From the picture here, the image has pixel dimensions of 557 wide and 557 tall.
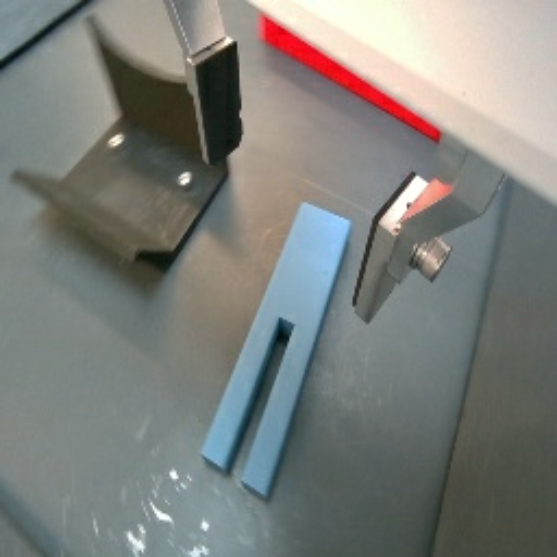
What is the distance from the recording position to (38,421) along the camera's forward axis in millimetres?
207

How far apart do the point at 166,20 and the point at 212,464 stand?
0.383m

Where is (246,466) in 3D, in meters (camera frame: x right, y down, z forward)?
(-0.013, 0.075, 0.180)

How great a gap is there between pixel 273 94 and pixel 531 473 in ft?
0.977

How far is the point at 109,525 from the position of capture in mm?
183

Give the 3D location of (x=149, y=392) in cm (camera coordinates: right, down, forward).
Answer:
(-7.7, 5.4, 21.3)

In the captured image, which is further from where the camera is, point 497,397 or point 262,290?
point 262,290

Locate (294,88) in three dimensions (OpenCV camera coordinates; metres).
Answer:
(0.023, -0.144, 0.340)

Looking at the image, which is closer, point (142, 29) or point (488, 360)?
point (488, 360)

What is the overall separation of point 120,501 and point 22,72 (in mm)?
362

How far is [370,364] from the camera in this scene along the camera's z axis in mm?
217

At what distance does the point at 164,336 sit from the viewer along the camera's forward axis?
22.9 centimetres

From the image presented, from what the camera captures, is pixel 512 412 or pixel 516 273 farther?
pixel 516 273

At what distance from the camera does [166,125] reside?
0.937ft

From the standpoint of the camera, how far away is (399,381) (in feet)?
0.695

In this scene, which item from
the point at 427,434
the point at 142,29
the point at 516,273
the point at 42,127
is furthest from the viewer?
the point at 142,29

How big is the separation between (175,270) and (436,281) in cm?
18.9

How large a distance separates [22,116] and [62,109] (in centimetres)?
3.8

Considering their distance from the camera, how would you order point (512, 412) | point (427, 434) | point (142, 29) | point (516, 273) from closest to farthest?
point (512, 412), point (427, 434), point (516, 273), point (142, 29)

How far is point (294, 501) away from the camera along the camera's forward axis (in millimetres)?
186

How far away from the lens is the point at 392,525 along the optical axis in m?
0.180

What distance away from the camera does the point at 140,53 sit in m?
0.373

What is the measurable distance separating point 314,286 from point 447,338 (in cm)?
9.2
